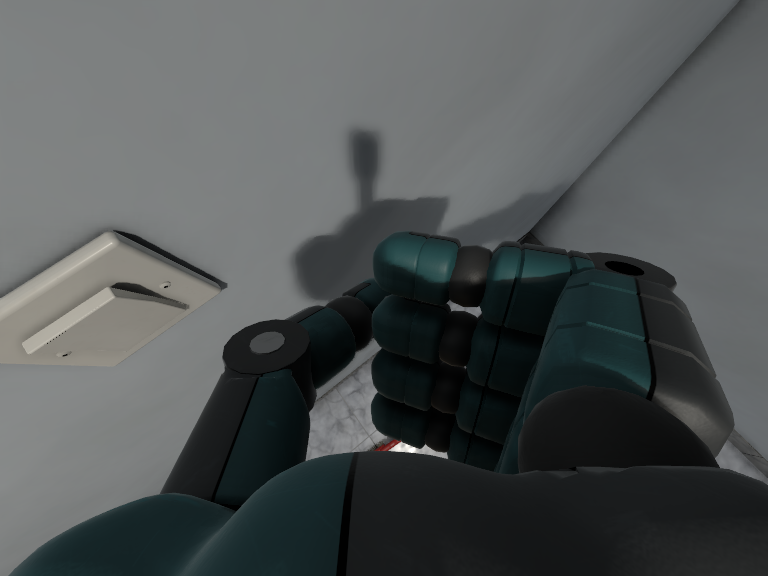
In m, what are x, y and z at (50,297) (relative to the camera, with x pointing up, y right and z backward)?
(-0.004, -0.148, -0.134)

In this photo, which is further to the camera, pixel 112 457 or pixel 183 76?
pixel 112 457

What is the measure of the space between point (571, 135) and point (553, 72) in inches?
11.58

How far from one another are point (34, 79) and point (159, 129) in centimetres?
3.3

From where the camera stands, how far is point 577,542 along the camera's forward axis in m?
0.03

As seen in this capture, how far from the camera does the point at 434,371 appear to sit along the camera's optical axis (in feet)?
0.43

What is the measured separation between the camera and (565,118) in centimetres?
43.6

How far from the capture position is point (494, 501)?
0.100ft

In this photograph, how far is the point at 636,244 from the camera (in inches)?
40.10

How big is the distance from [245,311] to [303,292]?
6.6 centimetres

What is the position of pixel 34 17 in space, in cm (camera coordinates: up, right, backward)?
(7.1, -9.2, -8.0)

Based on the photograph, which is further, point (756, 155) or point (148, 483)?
point (756, 155)

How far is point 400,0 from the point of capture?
0.14 metres

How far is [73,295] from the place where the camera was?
14.1 cm

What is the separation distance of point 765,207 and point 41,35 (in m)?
1.15

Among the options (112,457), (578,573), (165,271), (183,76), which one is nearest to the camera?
(578,573)

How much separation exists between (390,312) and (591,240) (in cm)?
132.5

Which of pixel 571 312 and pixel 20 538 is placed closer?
pixel 571 312

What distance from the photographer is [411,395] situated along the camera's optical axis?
13.3 cm

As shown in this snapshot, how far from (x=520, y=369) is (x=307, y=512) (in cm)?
9.5

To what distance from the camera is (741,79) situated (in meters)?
0.60

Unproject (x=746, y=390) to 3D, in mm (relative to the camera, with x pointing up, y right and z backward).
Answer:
(-346, 1225, -1022)

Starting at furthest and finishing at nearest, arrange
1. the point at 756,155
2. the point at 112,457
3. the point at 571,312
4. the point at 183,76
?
1. the point at 756,155
2. the point at 112,457
3. the point at 183,76
4. the point at 571,312
